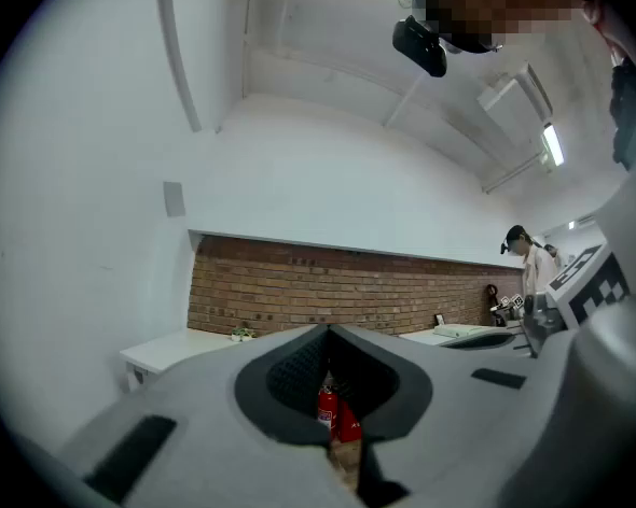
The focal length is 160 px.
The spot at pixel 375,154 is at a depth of 143 centimeters.
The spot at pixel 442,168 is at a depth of 170 centimeters.
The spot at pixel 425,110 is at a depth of 135 centimeters.
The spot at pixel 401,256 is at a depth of 139 centimeters.
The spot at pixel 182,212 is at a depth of 88 centimeters.
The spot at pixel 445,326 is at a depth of 107 centimeters.
